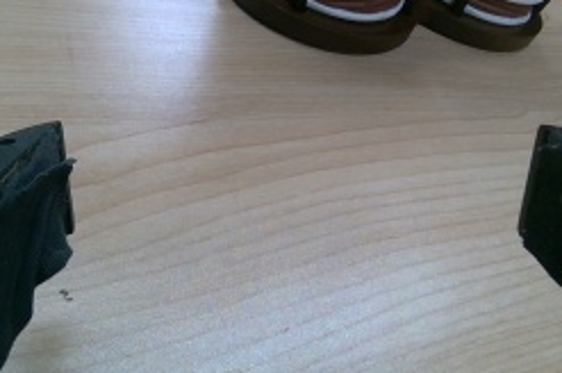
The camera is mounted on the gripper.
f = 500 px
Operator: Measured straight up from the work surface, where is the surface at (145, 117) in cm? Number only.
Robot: 0.0
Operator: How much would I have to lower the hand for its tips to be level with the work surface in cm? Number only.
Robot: 4.0
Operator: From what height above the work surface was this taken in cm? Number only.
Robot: 12.0
